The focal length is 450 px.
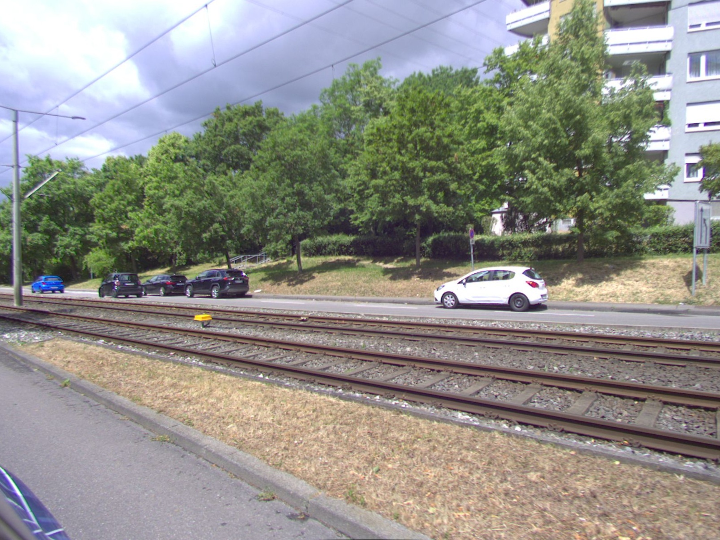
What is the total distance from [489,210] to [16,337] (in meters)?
23.2

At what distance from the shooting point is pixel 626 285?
16.4 meters

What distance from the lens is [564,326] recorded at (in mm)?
9911

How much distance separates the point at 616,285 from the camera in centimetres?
1667

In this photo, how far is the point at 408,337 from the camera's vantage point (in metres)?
9.51

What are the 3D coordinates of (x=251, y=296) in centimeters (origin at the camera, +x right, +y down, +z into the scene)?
(-632, 152, 2647)

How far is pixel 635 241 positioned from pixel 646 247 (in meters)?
0.56

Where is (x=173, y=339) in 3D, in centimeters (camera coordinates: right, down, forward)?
(-446, 161, 1091)

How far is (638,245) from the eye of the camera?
21.2 metres

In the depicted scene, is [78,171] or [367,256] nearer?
[367,256]

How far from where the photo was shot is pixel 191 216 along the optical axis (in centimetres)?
3196

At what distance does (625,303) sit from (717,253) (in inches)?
204

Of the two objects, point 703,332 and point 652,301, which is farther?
point 652,301

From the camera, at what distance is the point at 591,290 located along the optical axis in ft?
55.2

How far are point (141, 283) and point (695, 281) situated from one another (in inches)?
1060

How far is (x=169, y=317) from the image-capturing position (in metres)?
15.9

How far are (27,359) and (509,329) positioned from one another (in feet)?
30.0

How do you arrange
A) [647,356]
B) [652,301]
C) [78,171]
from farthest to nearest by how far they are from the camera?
[78,171] > [652,301] > [647,356]

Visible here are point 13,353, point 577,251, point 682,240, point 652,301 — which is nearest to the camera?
point 13,353

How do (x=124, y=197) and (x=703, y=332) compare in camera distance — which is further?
(x=124, y=197)

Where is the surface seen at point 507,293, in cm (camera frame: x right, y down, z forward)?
(491, 75, 1477)

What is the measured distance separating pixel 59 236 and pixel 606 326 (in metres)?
61.4

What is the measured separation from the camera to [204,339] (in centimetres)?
1059
